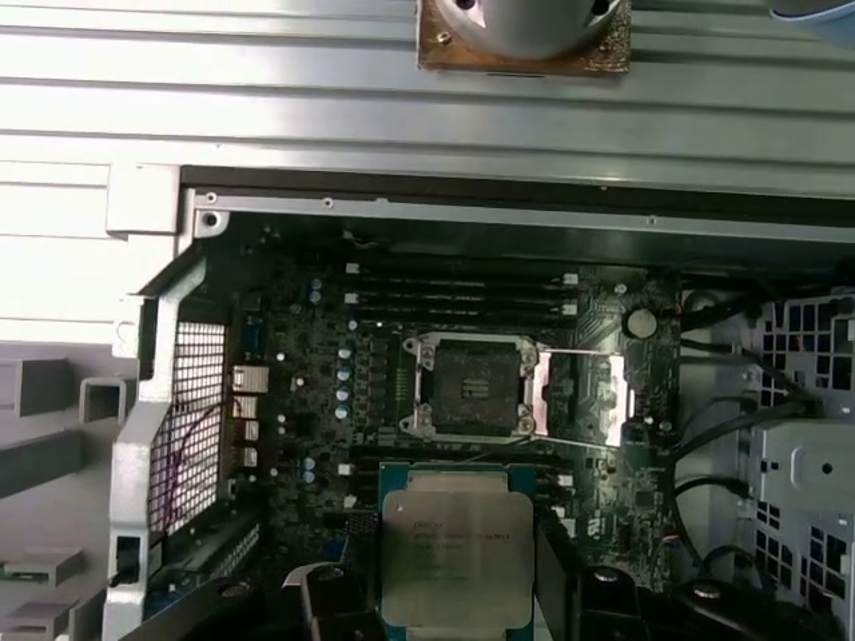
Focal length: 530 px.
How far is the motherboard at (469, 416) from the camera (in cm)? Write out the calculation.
Real size ≈ 29.9 cm
Endpoints: (233, 405), (672, 426)
Apparent size = √((672 − 233)² + (426 − 405)²) = 440 px
Depth = focal length × real size ÷ apparent size = 530 × 29.9 ÷ 440 = 36.0 cm
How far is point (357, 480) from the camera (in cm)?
36.4
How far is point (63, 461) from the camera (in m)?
0.366
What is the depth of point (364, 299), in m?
0.368
